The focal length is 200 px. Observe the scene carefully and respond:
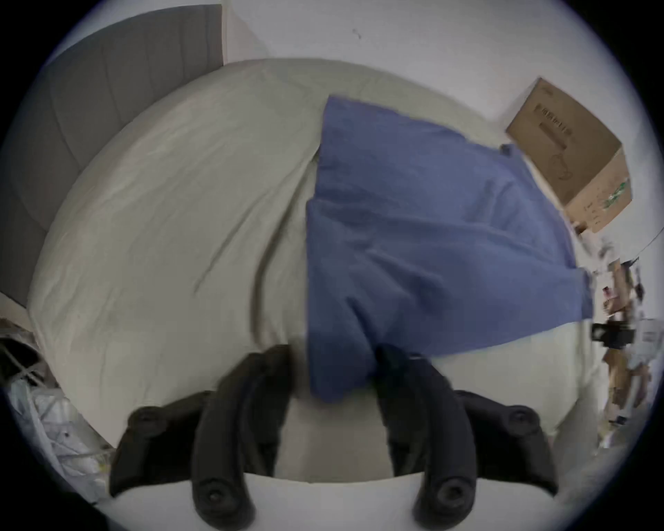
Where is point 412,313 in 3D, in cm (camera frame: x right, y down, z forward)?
(6.2, 3.6, 14.1)

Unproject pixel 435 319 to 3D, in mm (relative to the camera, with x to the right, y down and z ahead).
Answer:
(76, 39, 129)

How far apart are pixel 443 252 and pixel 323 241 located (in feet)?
0.36

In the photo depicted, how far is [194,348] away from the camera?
93mm

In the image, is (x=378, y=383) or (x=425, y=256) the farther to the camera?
(x=425, y=256)

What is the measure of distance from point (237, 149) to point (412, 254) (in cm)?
20.5

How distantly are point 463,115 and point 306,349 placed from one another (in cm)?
77.1

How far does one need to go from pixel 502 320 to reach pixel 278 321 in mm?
182

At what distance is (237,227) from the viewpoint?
13.0 centimetres

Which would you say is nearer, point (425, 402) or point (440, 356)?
point (425, 402)

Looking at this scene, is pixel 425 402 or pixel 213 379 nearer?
pixel 425 402

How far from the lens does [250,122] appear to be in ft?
0.64

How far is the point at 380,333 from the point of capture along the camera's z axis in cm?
13.2

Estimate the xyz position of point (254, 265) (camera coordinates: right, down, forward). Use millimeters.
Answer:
(-50, -1, 120)

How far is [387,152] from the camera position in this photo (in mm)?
194

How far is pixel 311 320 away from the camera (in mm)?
112

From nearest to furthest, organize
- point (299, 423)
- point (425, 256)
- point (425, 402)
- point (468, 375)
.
point (425, 402) → point (299, 423) → point (468, 375) → point (425, 256)

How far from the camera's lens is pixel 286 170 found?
0.528 ft

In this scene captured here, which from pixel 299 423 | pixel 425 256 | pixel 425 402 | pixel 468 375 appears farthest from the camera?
pixel 425 256

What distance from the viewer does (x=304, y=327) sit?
110 mm

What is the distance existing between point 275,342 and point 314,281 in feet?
0.14

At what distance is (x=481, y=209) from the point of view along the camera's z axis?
0.18 metres

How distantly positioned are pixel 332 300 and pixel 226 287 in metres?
0.07
